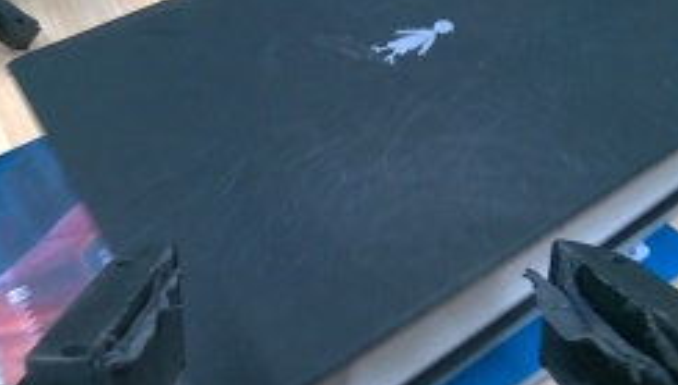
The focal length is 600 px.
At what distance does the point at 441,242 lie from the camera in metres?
0.146

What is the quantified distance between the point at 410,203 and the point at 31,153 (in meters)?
0.159

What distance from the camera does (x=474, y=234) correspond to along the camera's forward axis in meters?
0.147

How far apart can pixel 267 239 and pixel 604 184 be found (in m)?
0.087

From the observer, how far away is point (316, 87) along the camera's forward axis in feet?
0.594

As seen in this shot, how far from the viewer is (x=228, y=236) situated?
0.146 meters

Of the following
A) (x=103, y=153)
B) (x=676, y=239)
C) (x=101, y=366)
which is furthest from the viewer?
(x=676, y=239)

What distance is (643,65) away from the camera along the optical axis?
0.187 metres

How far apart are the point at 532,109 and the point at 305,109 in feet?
0.211

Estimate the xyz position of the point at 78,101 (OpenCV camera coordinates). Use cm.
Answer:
(-7.7, -2.7, 17.7)

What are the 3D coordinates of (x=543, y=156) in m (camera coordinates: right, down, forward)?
(0.054, -0.009, 0.164)

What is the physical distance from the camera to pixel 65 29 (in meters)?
0.359

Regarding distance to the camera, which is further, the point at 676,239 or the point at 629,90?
the point at 676,239

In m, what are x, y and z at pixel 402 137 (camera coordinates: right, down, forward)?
(0.017, -0.015, 0.168)

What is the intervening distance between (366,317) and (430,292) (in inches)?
0.63

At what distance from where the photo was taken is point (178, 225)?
14.7cm

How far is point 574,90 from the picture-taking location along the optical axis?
18.0cm

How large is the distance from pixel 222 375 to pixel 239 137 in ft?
0.228

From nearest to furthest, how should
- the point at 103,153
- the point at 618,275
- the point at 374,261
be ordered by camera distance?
the point at 618,275
the point at 374,261
the point at 103,153

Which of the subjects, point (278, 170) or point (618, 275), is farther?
point (278, 170)

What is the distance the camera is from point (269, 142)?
0.548 feet

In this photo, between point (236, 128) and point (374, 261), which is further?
point (236, 128)

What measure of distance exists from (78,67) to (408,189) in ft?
0.358
